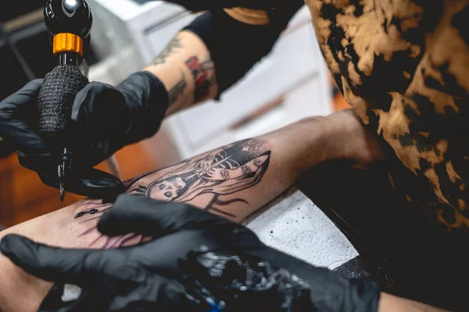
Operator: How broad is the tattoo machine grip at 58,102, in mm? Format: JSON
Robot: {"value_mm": 32}
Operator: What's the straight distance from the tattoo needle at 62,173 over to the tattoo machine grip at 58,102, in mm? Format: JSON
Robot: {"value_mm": 68}
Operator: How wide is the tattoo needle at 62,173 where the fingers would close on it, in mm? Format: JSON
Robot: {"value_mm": 7}
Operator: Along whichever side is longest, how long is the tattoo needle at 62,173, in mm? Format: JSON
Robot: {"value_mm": 52}
